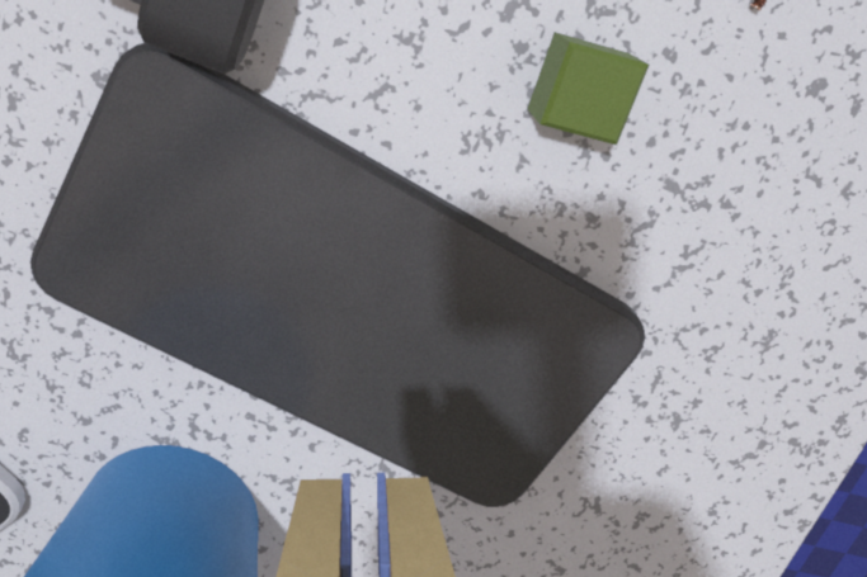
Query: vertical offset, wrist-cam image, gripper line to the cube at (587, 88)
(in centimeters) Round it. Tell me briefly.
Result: Around 5 cm up, I think.
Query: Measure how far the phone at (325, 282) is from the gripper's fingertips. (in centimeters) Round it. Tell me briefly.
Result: 10 cm in a straight line.
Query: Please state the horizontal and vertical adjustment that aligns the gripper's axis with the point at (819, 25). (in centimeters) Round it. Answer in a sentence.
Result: It needs 11 cm right and 6 cm up.
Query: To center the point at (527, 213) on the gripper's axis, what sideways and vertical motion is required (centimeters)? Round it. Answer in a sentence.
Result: 4 cm right and 1 cm up should do it.
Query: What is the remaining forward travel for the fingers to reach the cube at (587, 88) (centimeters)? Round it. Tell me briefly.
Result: About 9 cm, forward only.
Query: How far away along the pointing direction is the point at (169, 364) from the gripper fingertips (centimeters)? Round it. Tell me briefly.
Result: 11 cm ahead.
